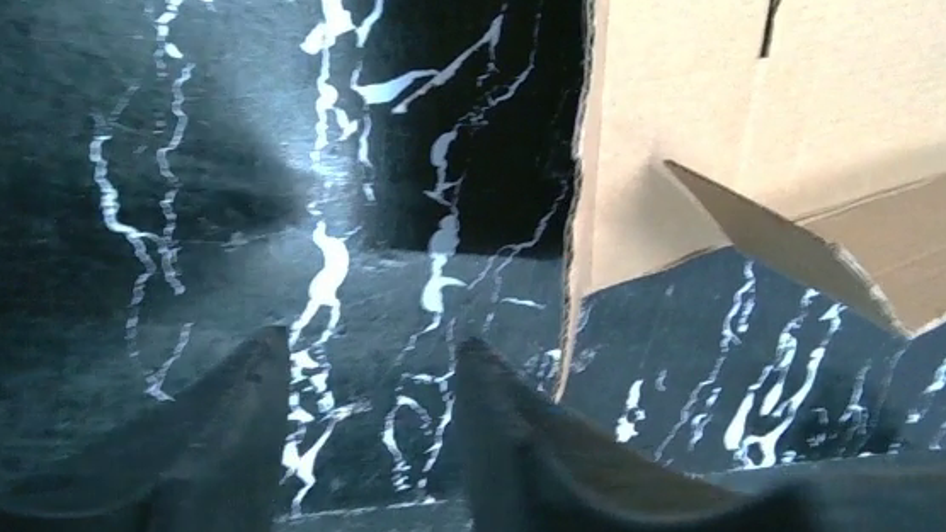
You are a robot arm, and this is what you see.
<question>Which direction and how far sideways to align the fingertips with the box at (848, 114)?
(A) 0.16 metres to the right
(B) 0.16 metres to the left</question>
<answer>A</answer>
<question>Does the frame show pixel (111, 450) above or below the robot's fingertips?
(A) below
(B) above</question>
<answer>A</answer>
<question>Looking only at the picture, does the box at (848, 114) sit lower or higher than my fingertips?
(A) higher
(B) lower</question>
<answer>A</answer>
